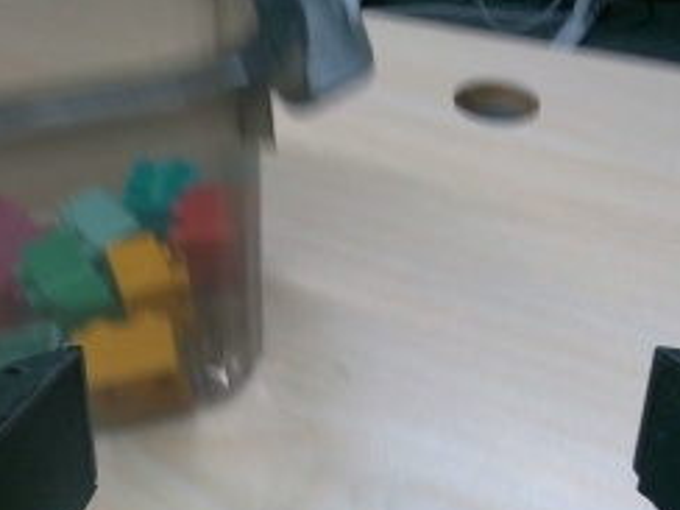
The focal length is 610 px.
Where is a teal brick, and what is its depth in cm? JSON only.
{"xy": [157, 179], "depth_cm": 13.7}
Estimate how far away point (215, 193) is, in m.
0.146
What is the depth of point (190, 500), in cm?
19.6
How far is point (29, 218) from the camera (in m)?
0.134
